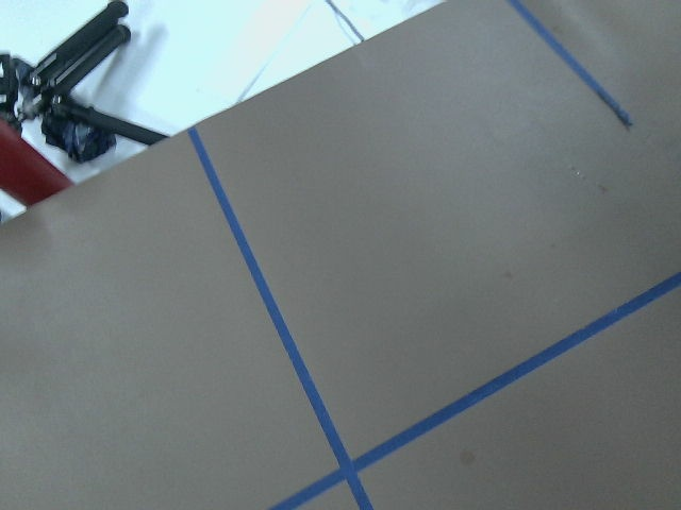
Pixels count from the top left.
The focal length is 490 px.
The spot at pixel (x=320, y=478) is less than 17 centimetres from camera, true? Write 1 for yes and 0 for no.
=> 0
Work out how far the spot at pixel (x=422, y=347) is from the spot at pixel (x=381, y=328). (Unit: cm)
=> 4 centimetres.
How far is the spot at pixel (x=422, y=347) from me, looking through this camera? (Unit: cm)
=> 44 centimetres.
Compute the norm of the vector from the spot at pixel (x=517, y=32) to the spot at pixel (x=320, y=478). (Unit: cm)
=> 52 centimetres.
